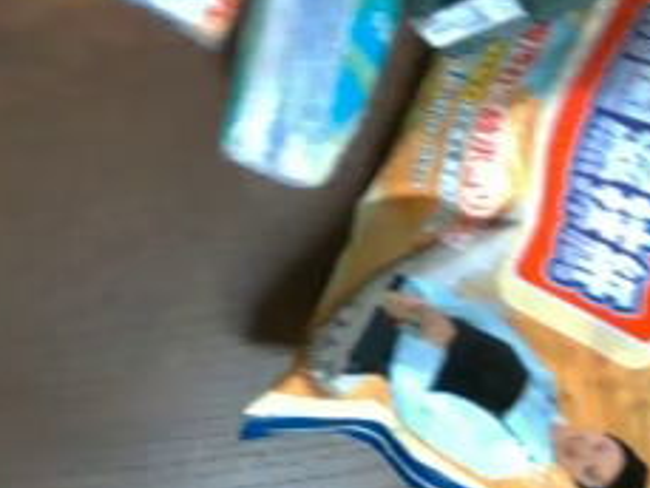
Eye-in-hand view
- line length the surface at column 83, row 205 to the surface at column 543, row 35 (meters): 0.138
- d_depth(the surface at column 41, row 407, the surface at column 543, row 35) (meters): 0.041
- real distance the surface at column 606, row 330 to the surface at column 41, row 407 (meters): 0.168
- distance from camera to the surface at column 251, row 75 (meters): 0.226
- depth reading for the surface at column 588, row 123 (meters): 0.224
